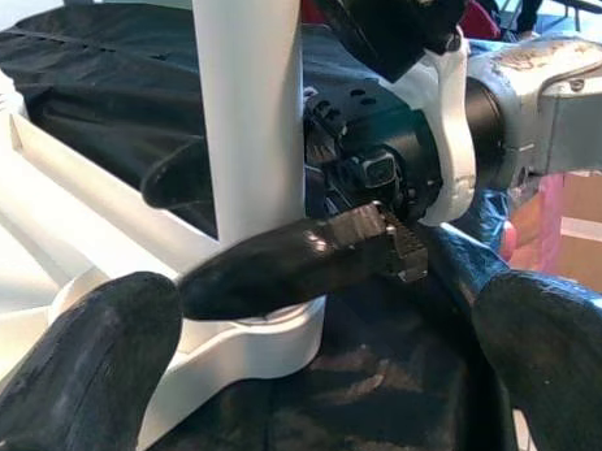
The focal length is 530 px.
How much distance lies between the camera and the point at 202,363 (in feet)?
0.684

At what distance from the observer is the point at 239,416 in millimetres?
213

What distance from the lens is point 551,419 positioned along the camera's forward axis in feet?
0.261

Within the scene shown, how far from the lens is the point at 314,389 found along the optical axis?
0.742 ft

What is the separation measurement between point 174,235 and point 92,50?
378 mm

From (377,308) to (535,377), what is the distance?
0.179 m

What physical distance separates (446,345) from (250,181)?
121 millimetres

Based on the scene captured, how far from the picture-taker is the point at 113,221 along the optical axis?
0.314m

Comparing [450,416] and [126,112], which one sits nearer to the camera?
[450,416]

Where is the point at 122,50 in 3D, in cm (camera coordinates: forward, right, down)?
(55.4, -18.7, -18.4)

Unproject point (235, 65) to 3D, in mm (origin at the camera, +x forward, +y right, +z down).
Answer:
(175, -21, -52)

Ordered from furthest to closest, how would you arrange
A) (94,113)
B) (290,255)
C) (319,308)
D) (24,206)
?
(94,113) → (24,206) → (319,308) → (290,255)

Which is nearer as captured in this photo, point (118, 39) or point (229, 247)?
point (229, 247)

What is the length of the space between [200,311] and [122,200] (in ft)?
0.450

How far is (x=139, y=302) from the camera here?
85 millimetres

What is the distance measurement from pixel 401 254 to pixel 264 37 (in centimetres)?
8.9

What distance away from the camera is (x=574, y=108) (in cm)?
21.6

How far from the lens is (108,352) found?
72mm

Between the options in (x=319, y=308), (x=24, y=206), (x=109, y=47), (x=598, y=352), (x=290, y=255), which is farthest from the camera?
(x=109, y=47)

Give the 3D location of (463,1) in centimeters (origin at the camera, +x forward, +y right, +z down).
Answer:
(16.7, 5.1, -7.0)

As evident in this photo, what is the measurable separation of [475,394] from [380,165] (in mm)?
113

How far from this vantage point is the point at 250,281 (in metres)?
0.190
